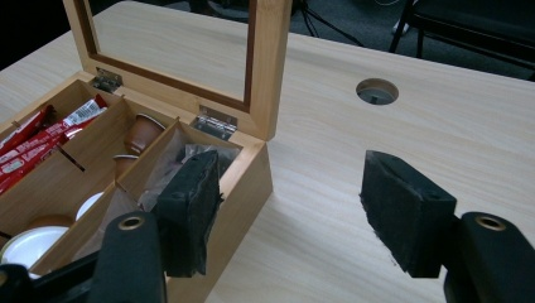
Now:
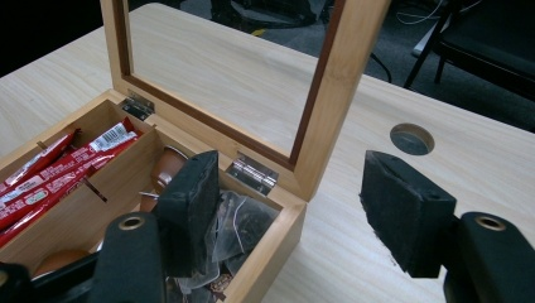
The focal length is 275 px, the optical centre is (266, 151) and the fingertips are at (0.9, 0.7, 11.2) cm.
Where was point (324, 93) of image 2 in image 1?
[260, 25]
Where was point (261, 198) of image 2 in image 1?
[225, 144]
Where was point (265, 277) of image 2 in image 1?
[240, 225]
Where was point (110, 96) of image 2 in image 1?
[80, 76]
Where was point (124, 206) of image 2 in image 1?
[103, 177]
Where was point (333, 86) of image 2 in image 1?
[266, 17]
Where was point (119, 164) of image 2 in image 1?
[91, 133]
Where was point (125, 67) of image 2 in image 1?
[91, 46]
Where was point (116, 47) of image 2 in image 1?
[81, 32]
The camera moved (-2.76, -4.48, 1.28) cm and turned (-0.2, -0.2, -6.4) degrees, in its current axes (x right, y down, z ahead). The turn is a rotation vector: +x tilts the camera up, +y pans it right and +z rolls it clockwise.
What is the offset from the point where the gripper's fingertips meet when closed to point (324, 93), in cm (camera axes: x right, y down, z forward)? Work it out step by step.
Same point in image 1: (260, 25)
Lens distortion: small
Corrected for the turn = (260, 25) rotated by (0.2, 0.2, 6.4) degrees = (275, 24)
Disparity in y = 24 - 93 = -69 px
Pixels from centre = 24 - 151 = -127 px
Depth = (focal length × move down - pixels from centre × move ahead) / disparity = (275 × (-4.48) - (-127) × 1.28) / (-69) = (-1232 - (-162.56)) / (-69) = -1069.44 / (-69) = 15.5 cm
Right of the camera = (x - centre x) × depth / focal length = (324 - 266) × 15.5 / 275 = 3.3 cm
Down from the camera = (y - centre y) × depth / focal length = (93 - 151) × 15.5 / 275 = -3.3 cm
Offset = (right, down, depth) - fingertips = (3.3, -3.3, 15.5) - (0.9, 0.7, 11.2) = (2.4, -4.0, 4.3) cm
Between the fingers? no
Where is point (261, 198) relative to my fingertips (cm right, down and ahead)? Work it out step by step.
Same point in image 1: (225, 144)
Lens distortion: small
Corrected for the turn = (225, 144) rotated by (0.2, 0.2, 6.4) degrees = (227, 139)
Disparity in y = 139 - 198 = -59 px
Pixels from centre = 139 - 151 = -12 px
Depth = (focal length × move down - pixels from centre × move ahead) / disparity = (275 × (-4.48) - (-12) × 1.28) / (-59) = (-1232 - (-15.36)) / (-59) = -1216.64 / (-59) = 20.6 cm
Right of the camera = (x - centre x) × depth / focal length = (261 - 266) × 20.6 / 275 = -0.4 cm
Down from the camera = (y - centre y) × depth / focal length = (198 - 151) × 20.6 / 275 = 3.5 cm
Offset = (right, down, depth) - fingertips = (-0.4, 3.5, 20.6) - (0.9, 0.7, 11.2) = (-1.3, 2.8, 9.4) cm
Between the fingers? no
